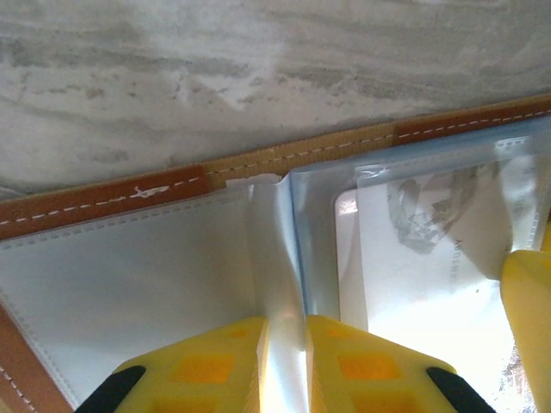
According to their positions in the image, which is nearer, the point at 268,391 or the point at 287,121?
the point at 287,121

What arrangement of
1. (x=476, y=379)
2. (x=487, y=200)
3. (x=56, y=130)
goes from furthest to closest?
(x=476, y=379) > (x=487, y=200) > (x=56, y=130)

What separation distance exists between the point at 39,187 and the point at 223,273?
0.04 meters

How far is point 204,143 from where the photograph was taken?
0.232 ft

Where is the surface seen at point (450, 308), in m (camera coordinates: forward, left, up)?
(0.098, -0.050, -0.030)

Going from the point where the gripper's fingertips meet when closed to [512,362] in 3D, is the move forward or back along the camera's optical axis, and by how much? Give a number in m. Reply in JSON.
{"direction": "forward", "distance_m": 0.026}

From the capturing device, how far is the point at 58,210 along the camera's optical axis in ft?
0.22

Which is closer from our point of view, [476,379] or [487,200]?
[487,200]

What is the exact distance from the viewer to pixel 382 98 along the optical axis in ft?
0.25

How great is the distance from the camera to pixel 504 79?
0.08 metres

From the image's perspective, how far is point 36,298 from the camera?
0.07 metres

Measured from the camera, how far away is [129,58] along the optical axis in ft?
0.20

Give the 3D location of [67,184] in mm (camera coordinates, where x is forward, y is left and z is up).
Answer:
(68, 43, 5)

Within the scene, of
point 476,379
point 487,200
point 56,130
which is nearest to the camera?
point 56,130

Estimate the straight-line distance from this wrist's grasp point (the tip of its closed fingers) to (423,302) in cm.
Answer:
4.0

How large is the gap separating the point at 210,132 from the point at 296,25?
0.03 metres

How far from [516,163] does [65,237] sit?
0.349 feet

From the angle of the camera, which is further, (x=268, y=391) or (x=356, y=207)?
(x=268, y=391)

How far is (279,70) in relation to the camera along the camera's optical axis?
0.222 feet

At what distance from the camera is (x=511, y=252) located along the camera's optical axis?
0.10 meters

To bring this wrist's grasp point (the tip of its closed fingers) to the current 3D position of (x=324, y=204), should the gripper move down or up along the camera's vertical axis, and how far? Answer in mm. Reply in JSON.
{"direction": "up", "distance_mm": 36}

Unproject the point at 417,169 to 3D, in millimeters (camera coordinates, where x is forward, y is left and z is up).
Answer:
(78, -32, 9)

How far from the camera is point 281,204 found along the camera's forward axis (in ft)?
0.25

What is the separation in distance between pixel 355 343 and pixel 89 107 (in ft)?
0.23

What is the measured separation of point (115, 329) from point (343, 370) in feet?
0.18

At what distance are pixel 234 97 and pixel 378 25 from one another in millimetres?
33

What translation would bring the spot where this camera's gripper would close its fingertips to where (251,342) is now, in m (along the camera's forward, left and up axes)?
(-0.020, 0.007, 0.006)
